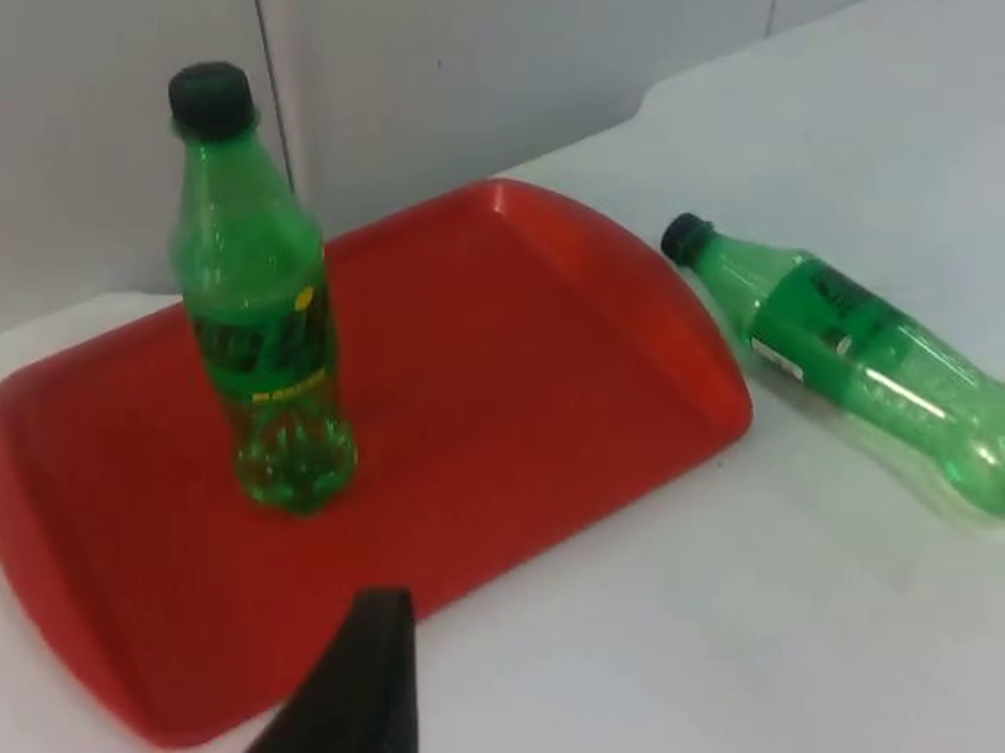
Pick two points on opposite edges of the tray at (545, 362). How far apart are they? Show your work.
True size ≈ 38.7 cm
Edges: (23, 607), (653, 250)
Size in pixels = √((653 - 23)² + (607 - 250)²) = 724 px
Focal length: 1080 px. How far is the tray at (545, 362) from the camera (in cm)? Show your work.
Distance from the camera = focal length × true size / size in pixels = 1080 × 38.7 / 724 = 57.7 cm
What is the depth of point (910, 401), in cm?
53.8
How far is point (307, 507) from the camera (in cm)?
54.5
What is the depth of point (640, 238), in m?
0.694
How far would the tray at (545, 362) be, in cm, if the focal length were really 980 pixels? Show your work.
Distance from the camera = focal length × true size / size in pixels = 980 × 38.7 / 724 = 52.4 cm
